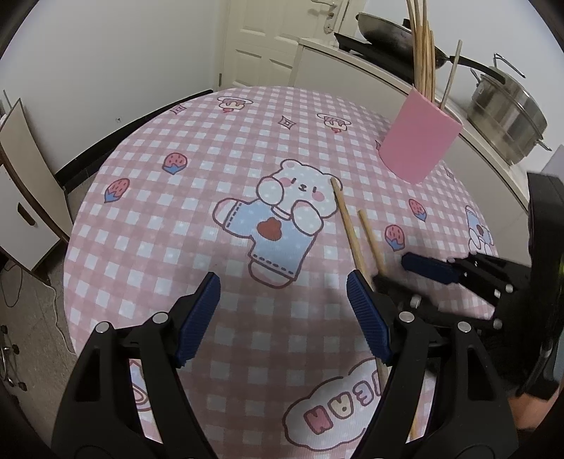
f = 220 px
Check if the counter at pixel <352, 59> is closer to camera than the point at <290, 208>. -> No
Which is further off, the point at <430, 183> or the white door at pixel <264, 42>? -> white door at pixel <264, 42>
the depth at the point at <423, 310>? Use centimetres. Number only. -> 10.7
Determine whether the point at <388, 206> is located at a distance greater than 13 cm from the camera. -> Yes
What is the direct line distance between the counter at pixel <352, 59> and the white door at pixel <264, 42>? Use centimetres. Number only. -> 88.7
